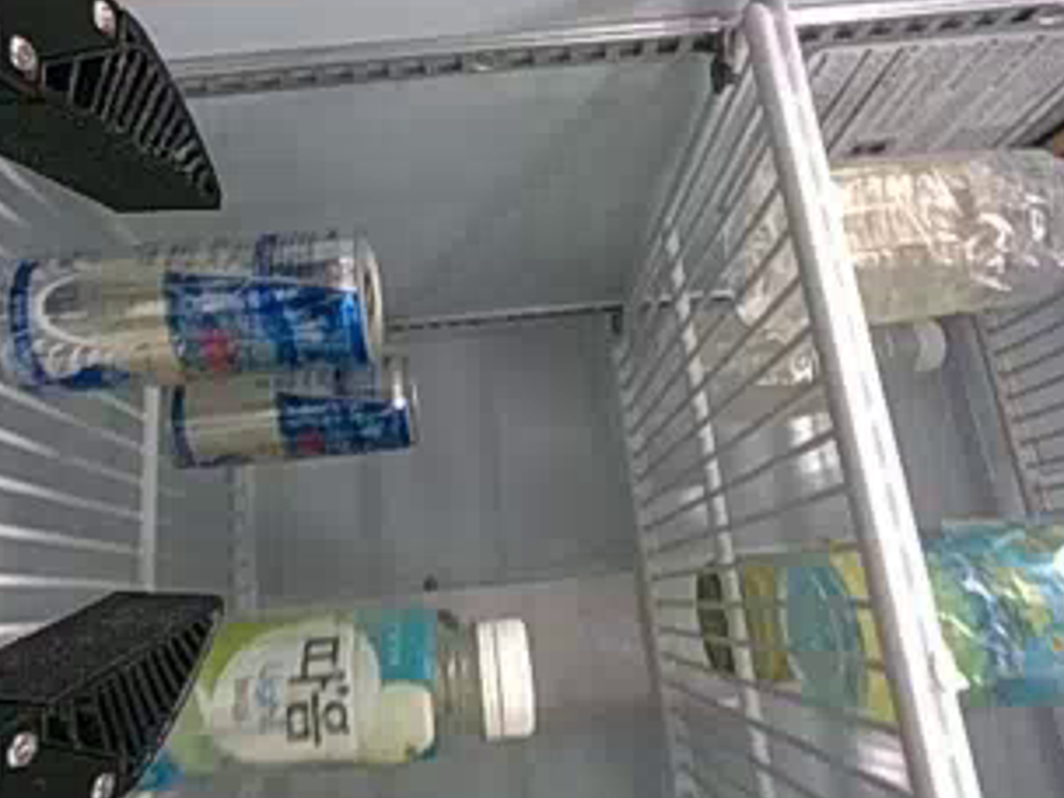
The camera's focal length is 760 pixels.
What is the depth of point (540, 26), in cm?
28.0
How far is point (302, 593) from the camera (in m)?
0.540
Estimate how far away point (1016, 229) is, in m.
0.263
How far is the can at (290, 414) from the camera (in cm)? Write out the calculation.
Real size: about 12.5 cm
Edges: (174, 428), (414, 401)
Apparent size = sqrt((414 - 174)^2 + (428 - 401)^2) = 242 px
Distance from the camera = focal length * real size / apparent size = 760 * 12.5 / 242 = 39.3 cm
